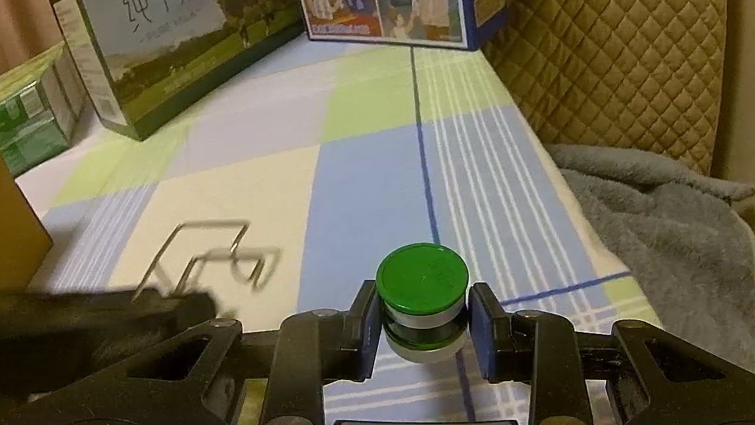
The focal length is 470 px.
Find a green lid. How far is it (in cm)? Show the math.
Pixel: (424, 278)
Opposite edges: (376, 279), (467, 279)
Size in the image = 467 - 376 = 91 px
Real size ~ 2.7 cm
Distance = focal length * real size / size in the image = 470 * 2.7 / 91 = 13.9 cm
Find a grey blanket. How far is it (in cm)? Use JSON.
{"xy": [667, 218], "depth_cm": 53.5}
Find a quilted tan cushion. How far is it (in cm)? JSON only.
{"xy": [608, 52], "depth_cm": 56.3}
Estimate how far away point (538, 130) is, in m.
0.606
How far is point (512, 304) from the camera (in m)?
0.210
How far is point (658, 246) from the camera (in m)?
0.499
